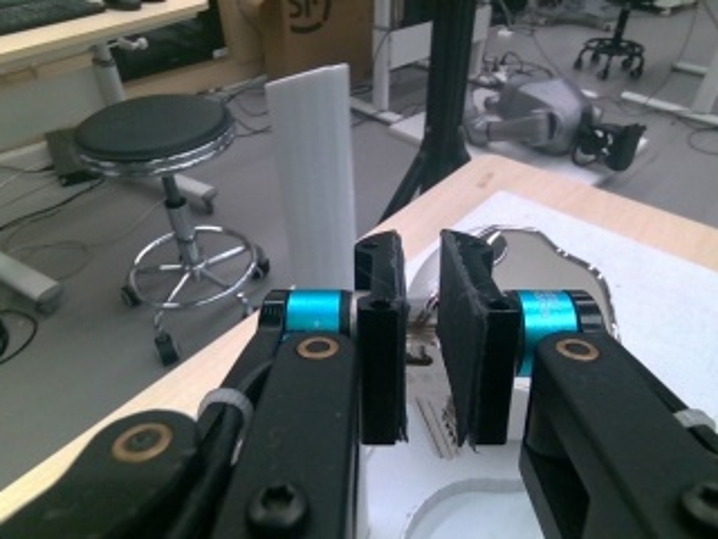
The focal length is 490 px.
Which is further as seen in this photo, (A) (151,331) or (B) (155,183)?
(B) (155,183)

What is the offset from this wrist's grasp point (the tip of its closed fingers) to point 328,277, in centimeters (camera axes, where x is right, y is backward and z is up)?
(-2.2, -2.1, 0.5)

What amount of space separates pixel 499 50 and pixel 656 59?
910mm

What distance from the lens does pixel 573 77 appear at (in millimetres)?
2618

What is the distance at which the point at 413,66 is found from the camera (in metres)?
2.664

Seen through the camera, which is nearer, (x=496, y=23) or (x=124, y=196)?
(x=124, y=196)

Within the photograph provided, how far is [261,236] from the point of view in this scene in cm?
157.0

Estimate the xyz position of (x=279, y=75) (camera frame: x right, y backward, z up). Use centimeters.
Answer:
(-39.8, -245.7, 97.4)

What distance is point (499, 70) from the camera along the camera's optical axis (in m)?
2.584

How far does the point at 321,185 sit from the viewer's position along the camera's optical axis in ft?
0.413

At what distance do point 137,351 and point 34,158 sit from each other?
1.247 meters

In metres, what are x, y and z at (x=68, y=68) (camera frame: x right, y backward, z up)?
(-0.869, -1.480, 0.601)

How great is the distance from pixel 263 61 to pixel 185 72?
1.372 feet

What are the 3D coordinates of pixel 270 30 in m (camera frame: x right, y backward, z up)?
(-0.421, -2.329, 1.139)

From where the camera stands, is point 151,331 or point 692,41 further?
point 692,41

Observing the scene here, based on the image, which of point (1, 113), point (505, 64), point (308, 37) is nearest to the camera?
point (1, 113)

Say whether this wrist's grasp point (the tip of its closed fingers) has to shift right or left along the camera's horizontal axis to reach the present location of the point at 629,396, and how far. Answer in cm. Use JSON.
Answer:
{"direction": "right", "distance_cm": 2.2}

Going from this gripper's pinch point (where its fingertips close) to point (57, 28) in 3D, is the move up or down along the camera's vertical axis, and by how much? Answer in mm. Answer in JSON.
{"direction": "up", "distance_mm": 551}

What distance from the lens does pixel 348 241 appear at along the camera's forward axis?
128 millimetres

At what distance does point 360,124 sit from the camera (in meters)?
2.205

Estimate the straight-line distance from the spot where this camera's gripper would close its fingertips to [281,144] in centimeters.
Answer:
5.1

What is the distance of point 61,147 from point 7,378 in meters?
1.117

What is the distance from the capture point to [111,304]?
1347 mm

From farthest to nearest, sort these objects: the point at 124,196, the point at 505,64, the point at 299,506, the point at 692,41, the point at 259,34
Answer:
the point at 692,41, the point at 505,64, the point at 259,34, the point at 124,196, the point at 299,506

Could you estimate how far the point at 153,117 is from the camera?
1.012 metres

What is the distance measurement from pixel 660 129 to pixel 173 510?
2.611m
